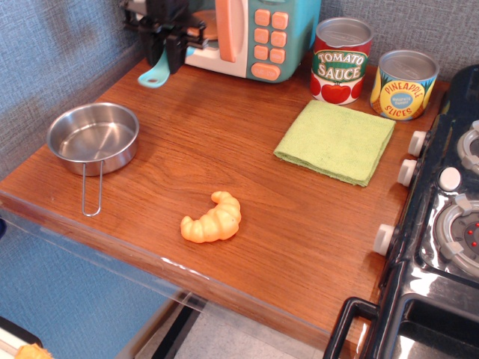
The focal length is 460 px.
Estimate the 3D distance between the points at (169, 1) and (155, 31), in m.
0.048
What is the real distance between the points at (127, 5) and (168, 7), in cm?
6.0
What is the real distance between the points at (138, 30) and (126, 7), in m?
0.027
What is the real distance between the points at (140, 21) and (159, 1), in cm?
5.6
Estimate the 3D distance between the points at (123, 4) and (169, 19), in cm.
6.3
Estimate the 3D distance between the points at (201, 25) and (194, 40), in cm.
2.0
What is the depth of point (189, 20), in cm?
48.5
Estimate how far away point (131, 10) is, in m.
0.495
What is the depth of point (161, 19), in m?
0.482
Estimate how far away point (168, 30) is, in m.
0.504
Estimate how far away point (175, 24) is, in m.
0.481
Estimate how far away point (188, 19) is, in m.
0.487
